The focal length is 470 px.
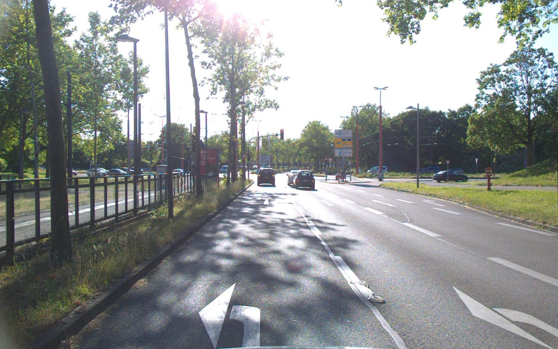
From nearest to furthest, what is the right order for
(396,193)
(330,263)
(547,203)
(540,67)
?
1. (330,263)
2. (547,203)
3. (396,193)
4. (540,67)

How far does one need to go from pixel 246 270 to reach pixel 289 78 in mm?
24343

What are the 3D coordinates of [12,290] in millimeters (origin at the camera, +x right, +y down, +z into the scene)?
(-2855, 1190, 4948)

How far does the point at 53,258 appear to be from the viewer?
606 centimetres

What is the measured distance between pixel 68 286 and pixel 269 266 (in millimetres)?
3221

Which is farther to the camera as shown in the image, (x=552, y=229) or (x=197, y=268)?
(x=552, y=229)

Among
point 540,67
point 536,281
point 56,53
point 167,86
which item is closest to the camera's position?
point 56,53

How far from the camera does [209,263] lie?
7.74 metres

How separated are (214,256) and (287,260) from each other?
4.36 feet

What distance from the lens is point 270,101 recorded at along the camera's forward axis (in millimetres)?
49657

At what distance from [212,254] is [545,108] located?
38129mm

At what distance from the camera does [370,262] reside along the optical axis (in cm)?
811

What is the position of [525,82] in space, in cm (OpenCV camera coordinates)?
(2213, -774, 4289)

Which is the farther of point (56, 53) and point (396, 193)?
point (396, 193)

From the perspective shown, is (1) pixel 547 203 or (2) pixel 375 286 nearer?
(2) pixel 375 286

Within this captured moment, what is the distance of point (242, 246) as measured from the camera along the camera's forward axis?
31.1 feet

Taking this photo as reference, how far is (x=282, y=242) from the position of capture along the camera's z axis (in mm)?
10073

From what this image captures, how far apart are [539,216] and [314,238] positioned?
7.89m

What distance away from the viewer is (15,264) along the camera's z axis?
5.83m

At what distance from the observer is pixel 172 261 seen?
7704 mm

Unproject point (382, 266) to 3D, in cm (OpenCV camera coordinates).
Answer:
(165, 150, 782)

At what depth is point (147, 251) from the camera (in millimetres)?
7395

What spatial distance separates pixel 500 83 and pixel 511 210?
106 feet
